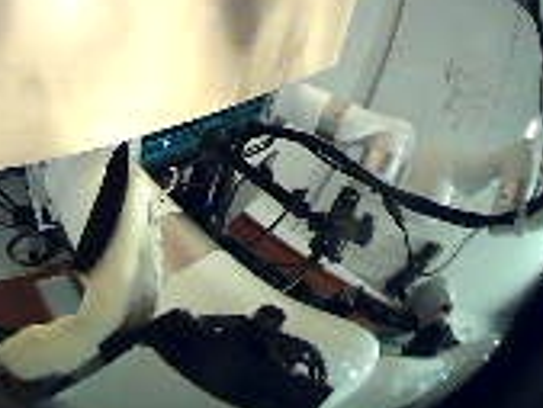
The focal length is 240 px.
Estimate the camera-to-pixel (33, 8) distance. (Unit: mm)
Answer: Roughly 56 millimeters
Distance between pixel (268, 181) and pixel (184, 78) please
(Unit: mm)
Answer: Roughly 235 millimeters
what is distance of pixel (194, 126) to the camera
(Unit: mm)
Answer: Roughly 356 millimeters
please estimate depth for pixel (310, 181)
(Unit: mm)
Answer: Roughly 1664 millimeters
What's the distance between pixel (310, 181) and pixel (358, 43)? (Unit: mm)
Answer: Roughly 865 millimeters
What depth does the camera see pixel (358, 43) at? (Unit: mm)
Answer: Roughly 1064 millimeters
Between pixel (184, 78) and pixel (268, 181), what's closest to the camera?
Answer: Pixel (184, 78)
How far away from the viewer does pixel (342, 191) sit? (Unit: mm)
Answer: Roughly 410 millimeters
